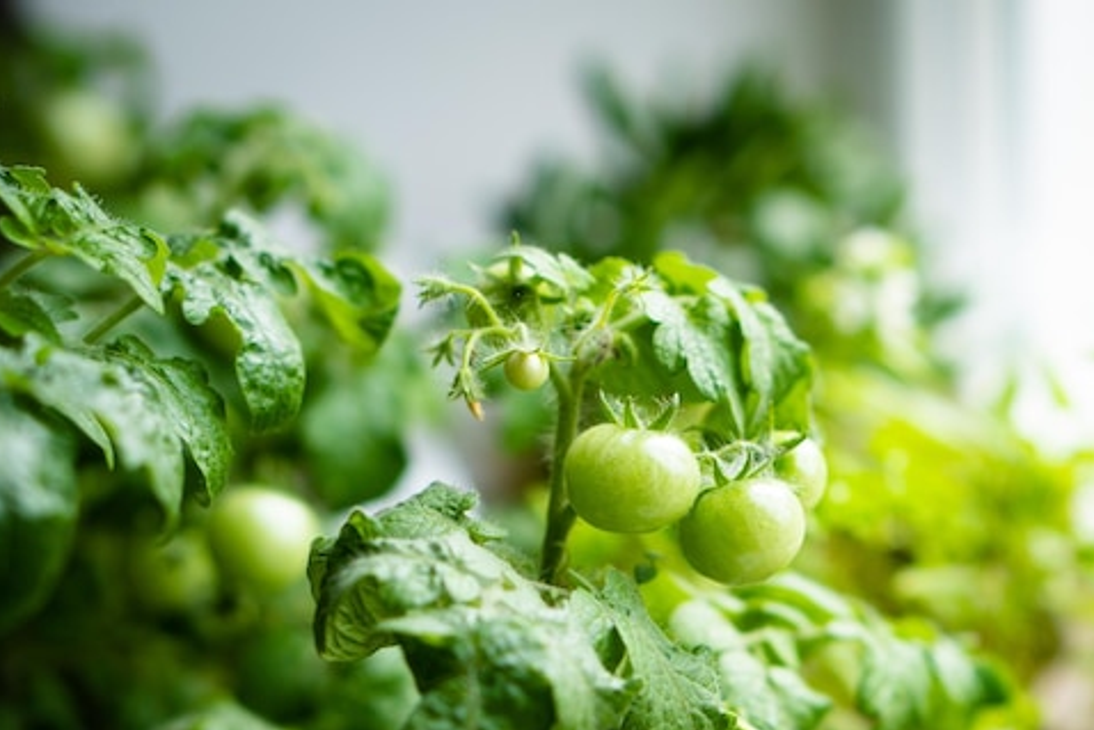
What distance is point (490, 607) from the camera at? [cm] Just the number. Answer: 31.5
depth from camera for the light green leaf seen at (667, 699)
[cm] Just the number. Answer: 33.2
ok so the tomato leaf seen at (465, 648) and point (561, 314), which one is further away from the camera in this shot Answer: point (561, 314)
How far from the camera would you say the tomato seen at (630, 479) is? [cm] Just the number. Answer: 33.8
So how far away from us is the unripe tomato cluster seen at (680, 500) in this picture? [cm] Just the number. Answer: 34.4
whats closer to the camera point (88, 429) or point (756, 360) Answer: point (88, 429)
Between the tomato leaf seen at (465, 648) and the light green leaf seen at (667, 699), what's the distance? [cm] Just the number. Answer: 4.3
